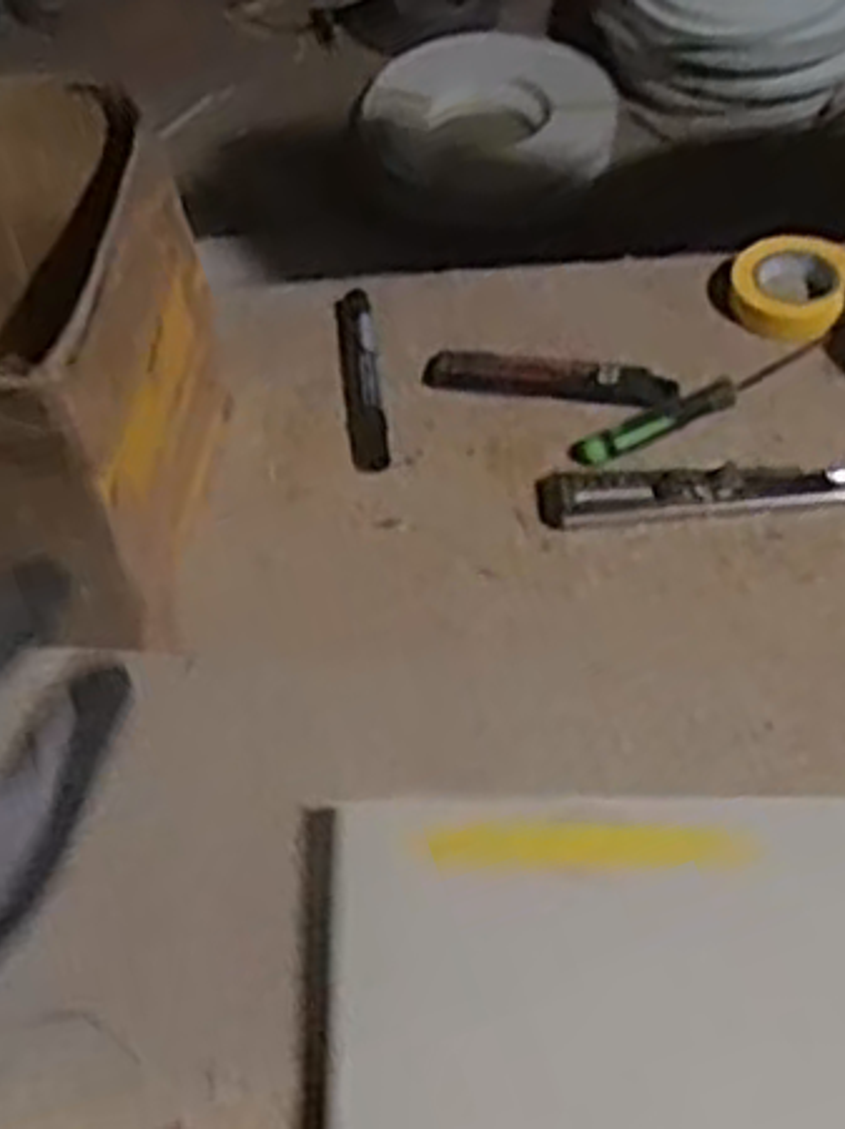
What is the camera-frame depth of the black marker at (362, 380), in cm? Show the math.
Opposite edges: (350, 290), (374, 472)
Actual span across the view ≈ 9.9 cm
Span in the image = √((374 − 350)² + (472 − 290)²) = 184 px
Focal length ≈ 1510 px
Distance = focal length × actual span ÷ span in the image = 1510 × 9.9 ÷ 184 = 81.2 cm
